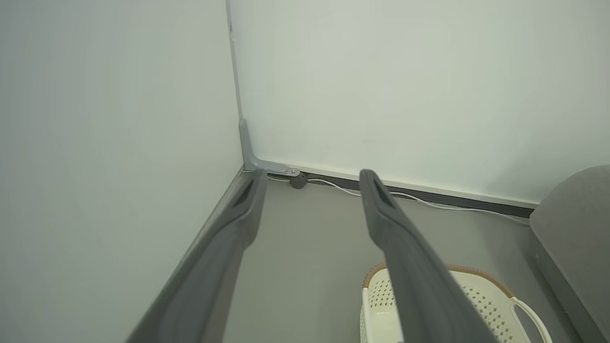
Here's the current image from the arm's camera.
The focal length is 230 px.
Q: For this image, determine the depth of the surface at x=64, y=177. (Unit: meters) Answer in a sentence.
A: In camera coordinates, the surface at x=64, y=177 has a depth of 0.229 m.
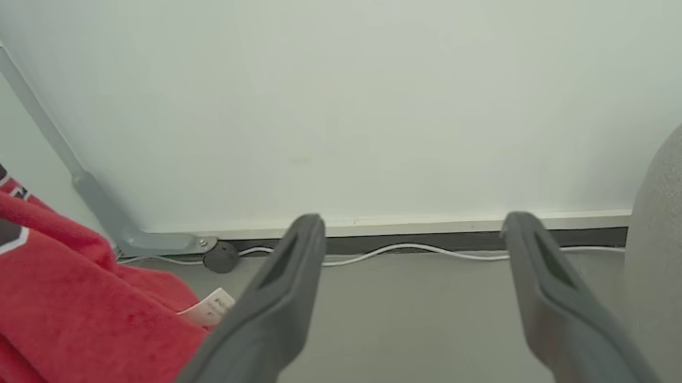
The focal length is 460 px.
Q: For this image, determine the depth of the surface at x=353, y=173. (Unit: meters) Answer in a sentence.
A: In camera coordinates, the surface at x=353, y=173 has a depth of 0.674 m.
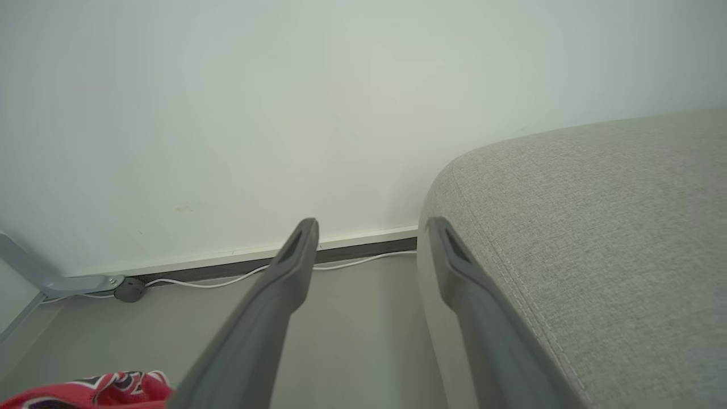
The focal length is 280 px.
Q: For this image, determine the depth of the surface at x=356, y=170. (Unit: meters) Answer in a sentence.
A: In camera coordinates, the surface at x=356, y=170 has a depth of 0.490 m.
